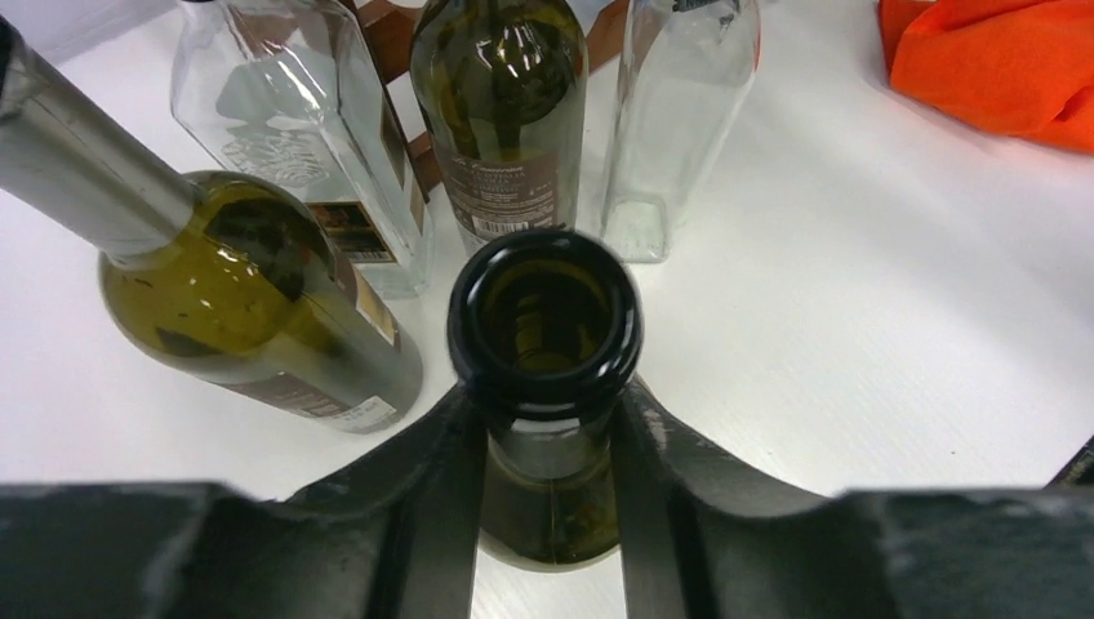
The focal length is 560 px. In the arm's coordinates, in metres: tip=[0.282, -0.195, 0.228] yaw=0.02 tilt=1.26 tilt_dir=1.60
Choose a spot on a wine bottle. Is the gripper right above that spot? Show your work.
Wine bottle: pixel (238, 297)
Spot straight below the gripper: (548, 380)
Gap right in the image ≈ -0.099 m
Gap up in the image ≈ 0.032 m
Image right, in the arm's axes = (cos(yaw), sin(yaw)) = (cos(0.02), sin(0.02)) = (1.000, 0.020)
Image up, in the arm's axes = (-sin(yaw), cos(yaw)) = (-0.020, 1.000)
Move = gap right × image right + gap up × image up = -0.099 × (1.000, 0.020) + 0.032 × (-0.020, 1.000) = (-0.100, 0.030) m
New position = tip + move = (0.282, -0.195) + (-0.100, 0.030) = (0.182, -0.165) m
Distance to move = √((-0.100)² + 0.030²) = 0.104 m
Lined up (within 0.02 m)? 0.104 ≥ 0.02, so no
